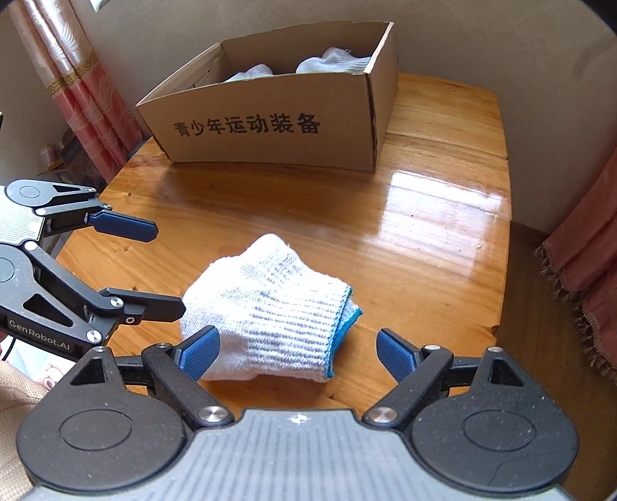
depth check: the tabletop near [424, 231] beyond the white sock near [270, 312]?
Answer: Yes.
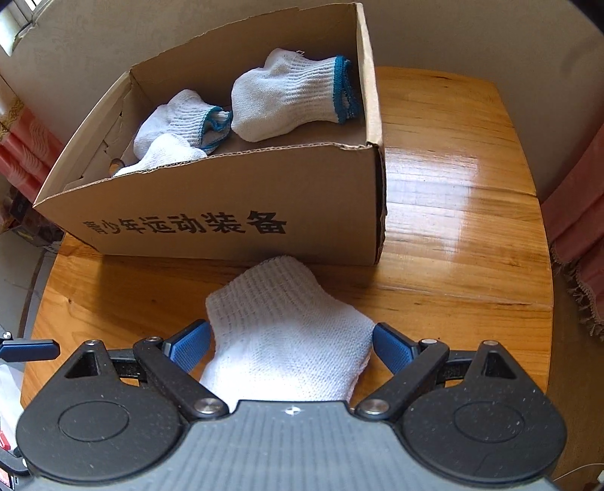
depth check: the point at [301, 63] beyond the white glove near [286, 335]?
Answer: Yes.
